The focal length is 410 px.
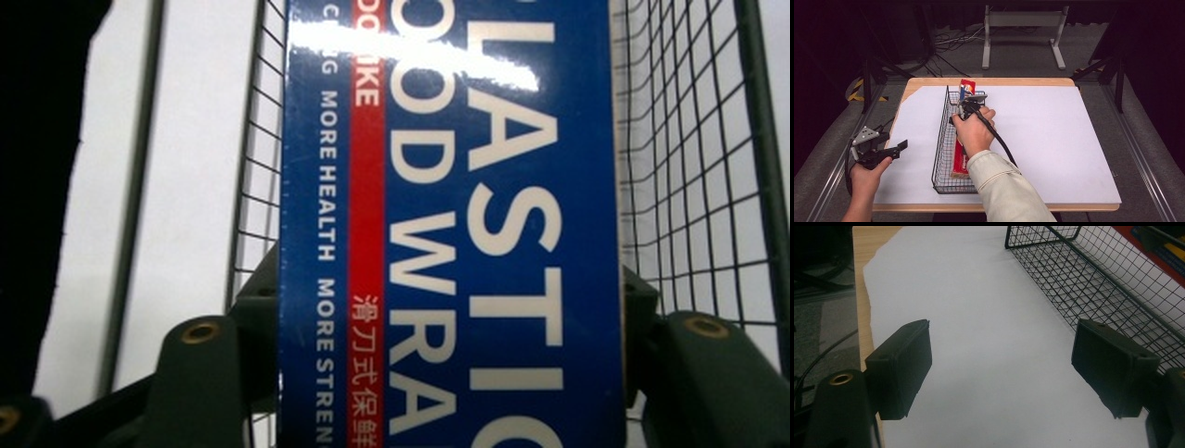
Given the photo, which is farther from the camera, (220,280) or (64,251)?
(64,251)

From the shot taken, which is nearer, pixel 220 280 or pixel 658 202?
pixel 658 202

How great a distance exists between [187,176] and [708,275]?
0.271 m

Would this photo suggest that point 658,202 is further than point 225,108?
No

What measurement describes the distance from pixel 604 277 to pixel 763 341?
14.3cm

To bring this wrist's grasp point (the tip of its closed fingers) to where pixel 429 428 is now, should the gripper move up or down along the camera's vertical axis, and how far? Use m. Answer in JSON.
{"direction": "down", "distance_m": 0.019}

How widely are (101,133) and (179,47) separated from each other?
8.3 cm

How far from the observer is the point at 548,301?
0.055 m

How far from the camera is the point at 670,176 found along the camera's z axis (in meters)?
0.163

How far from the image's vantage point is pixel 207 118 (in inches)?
9.90

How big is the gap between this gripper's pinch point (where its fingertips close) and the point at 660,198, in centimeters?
11.3

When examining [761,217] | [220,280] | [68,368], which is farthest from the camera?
[68,368]

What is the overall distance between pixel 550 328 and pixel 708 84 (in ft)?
0.552

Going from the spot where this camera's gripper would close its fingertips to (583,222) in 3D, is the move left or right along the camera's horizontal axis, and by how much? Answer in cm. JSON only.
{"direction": "right", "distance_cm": 1.8}

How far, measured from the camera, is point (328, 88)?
0.186 feet

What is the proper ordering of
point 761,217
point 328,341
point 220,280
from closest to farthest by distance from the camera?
point 328,341
point 761,217
point 220,280

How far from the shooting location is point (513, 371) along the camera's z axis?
0.055m

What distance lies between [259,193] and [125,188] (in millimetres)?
108

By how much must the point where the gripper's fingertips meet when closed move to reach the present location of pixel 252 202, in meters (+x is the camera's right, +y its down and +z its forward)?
(-0.089, -0.021, 0.118)

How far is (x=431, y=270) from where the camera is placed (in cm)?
5.5

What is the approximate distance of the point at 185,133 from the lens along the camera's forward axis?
10.05 inches

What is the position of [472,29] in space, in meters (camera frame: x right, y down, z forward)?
(0.011, -0.028, 0.057)

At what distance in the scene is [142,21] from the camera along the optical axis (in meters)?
0.288

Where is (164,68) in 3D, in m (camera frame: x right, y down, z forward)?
(-0.155, -0.106, 0.272)

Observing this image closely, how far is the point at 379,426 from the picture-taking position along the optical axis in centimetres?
5.4

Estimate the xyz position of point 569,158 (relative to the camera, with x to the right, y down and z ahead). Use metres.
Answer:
(0.025, -0.009, 0.057)

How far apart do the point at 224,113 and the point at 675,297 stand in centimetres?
25.2
